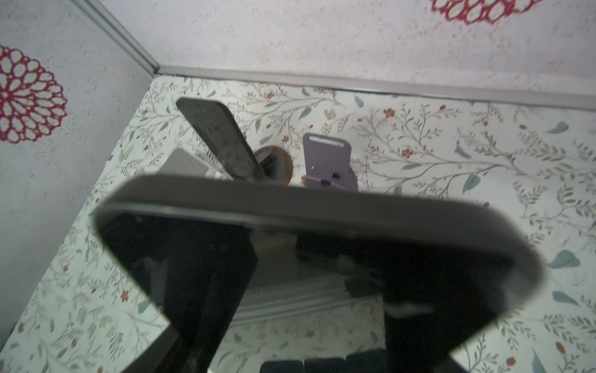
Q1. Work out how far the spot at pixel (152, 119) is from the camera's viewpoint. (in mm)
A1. 513 millimeters

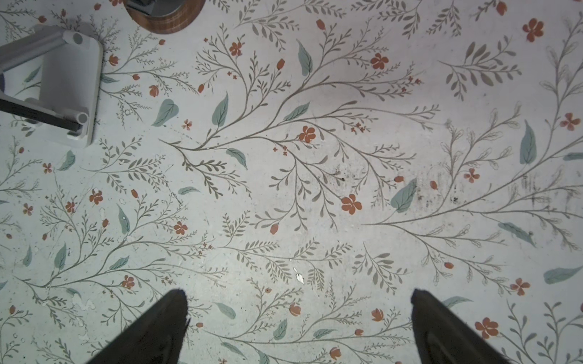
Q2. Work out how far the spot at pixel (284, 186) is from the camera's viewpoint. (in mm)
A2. 239 millimeters

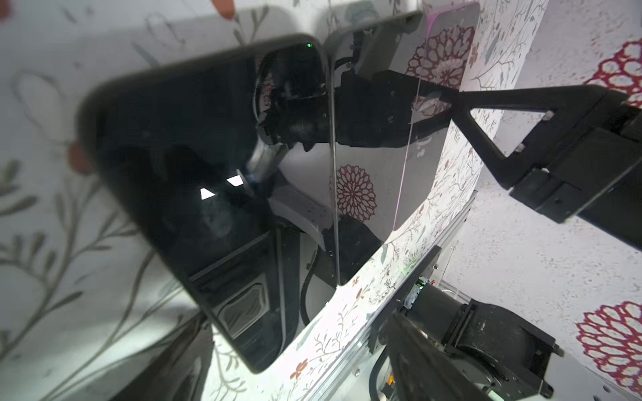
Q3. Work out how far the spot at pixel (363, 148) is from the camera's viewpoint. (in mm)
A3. 114 millimeters

